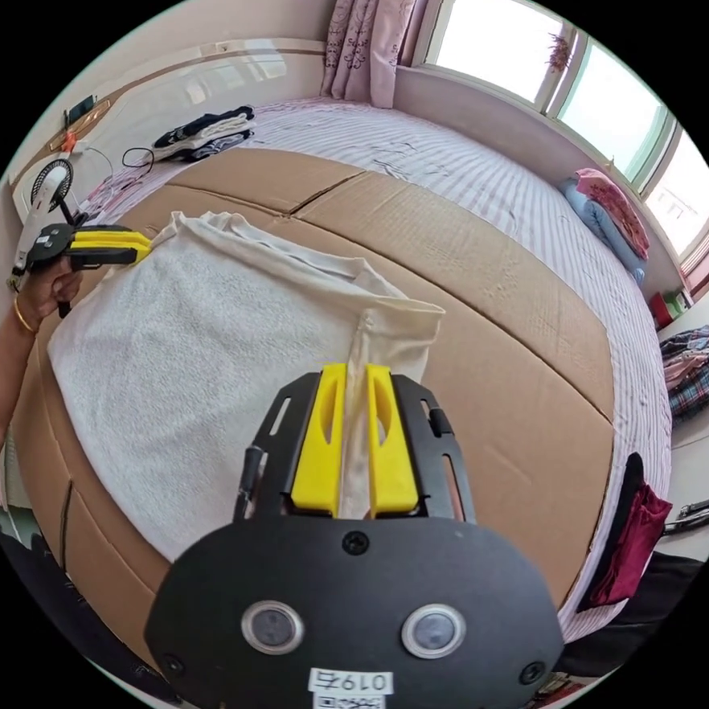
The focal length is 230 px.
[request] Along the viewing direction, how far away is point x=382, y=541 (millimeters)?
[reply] ~42 mm
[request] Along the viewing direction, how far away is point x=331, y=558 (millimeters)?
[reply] ~38 mm
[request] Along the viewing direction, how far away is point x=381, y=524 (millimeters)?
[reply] ~46 mm
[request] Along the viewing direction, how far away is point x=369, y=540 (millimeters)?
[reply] ~42 mm
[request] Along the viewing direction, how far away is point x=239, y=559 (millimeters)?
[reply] ~35 mm
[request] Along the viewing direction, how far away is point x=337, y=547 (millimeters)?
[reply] ~41 mm
